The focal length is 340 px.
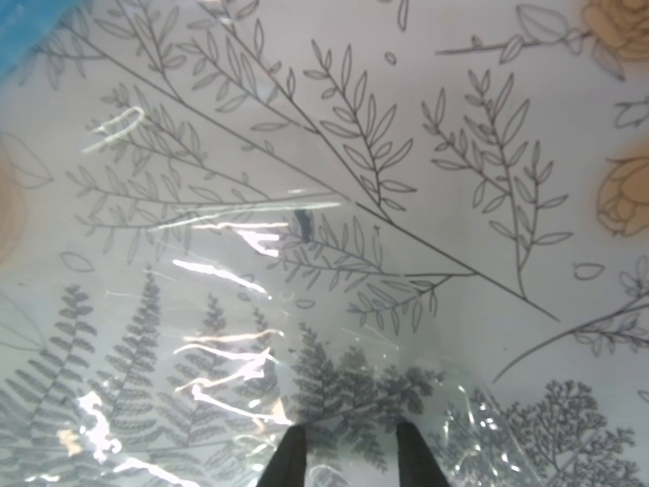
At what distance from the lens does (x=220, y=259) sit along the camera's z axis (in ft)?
0.304

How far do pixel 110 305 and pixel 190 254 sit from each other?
29 millimetres

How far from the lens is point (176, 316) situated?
9.7 cm

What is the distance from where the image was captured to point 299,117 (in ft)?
0.274

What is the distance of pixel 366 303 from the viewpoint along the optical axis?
89mm

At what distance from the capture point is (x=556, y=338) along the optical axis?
84 mm

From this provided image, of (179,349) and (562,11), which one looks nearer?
(562,11)

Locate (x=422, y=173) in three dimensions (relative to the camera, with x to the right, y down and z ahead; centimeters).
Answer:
(2.4, -1.6, 8.2)

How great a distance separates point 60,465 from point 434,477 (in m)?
0.117

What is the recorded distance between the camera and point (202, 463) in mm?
105

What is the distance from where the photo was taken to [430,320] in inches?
3.44

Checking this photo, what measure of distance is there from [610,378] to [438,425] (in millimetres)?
46

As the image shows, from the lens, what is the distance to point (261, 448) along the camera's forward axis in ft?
0.330

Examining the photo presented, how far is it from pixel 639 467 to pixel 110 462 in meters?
0.155

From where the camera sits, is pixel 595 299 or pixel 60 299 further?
pixel 60 299

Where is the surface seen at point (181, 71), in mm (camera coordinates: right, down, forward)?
(-34, -39, 85)

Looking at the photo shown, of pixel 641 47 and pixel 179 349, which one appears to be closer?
pixel 641 47

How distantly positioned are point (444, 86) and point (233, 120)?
0.051 meters

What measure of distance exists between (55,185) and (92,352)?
0.045 metres

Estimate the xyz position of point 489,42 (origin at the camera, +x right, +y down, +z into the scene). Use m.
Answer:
(0.037, -0.042, 0.075)

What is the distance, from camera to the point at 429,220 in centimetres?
8.4
